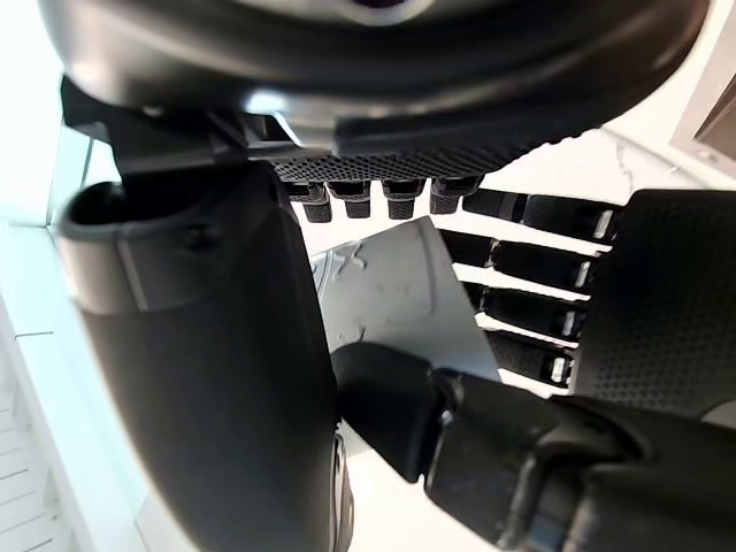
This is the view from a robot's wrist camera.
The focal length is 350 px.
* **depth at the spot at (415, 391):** 7.4 cm
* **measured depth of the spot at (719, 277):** 10.3 cm
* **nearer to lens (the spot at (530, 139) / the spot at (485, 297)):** the spot at (530, 139)
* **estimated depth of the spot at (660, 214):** 12.3 cm
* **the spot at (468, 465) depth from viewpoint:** 6.1 cm
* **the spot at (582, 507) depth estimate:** 4.8 cm
